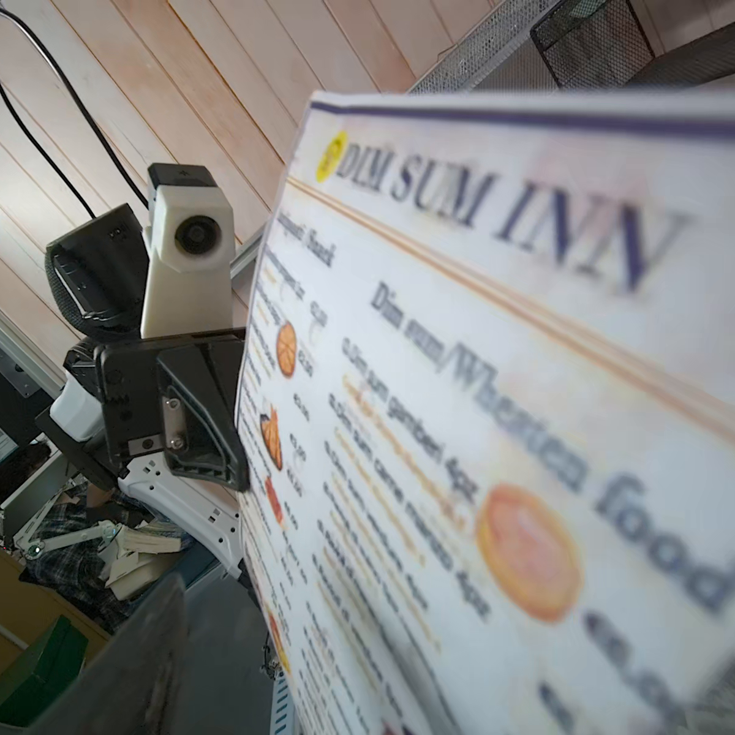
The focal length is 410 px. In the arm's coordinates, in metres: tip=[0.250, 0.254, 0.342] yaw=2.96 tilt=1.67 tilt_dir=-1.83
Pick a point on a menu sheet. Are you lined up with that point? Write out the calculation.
Menu sheet: pixel (488, 284)
Spot straight below the gripper: (353, 620)
Error right in the image ~ 0.060 m
Error up in the image ~ -0.019 m, after correcting for the viewing angle (in raw pixels, the point is above the landing spot)
Image right, in the arm's axes = (cos(yaw), sin(yaw)) = (cos(2.96), sin(2.96)) = (-0.984, 0.181)
Image up, in the arm's axes = (-sin(yaw), cos(yaw)) = (-0.181, -0.984)
Move = error right * image right + error up * image up = 0.060 * (-0.984, 0.181) + (-0.019) * (-0.181, -0.984) = (-0.056, 0.030) m
Target = tip + move = (0.250, 0.254) + (-0.056, 0.030) = (0.194, 0.284) m
Distance to move = sqrt((-0.056)**2 + 0.030**2) = 0.064 m
Lined up (within 0.02 m)? 0.064 >= 0.02, so no
